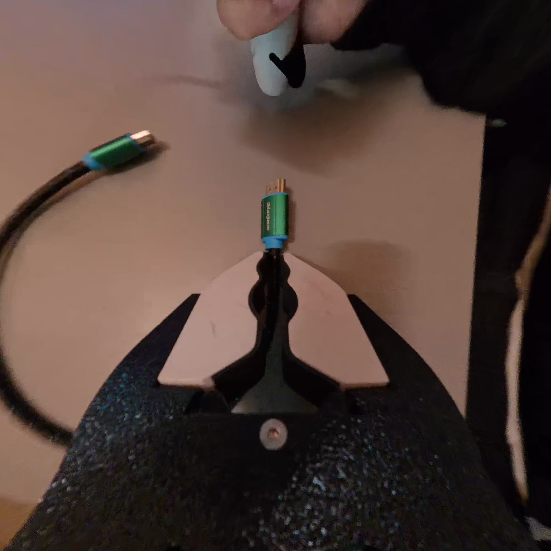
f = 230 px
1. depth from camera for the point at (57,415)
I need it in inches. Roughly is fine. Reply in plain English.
That's 5 inches.
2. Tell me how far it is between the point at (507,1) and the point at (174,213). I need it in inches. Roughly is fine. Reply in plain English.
approx 8 inches
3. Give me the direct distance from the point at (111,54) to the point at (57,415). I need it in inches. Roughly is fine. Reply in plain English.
It comes to 9 inches.
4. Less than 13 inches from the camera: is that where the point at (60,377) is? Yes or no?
Yes.
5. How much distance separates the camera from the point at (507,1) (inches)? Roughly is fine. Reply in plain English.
The camera is 4 inches from the point at (507,1).
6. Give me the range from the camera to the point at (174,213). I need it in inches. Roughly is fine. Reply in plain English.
Around 6 inches.
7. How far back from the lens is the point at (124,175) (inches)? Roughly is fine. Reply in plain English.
Approximately 6 inches.
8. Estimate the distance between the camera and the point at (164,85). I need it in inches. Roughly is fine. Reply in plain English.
The point at (164,85) sits about 6 inches away.
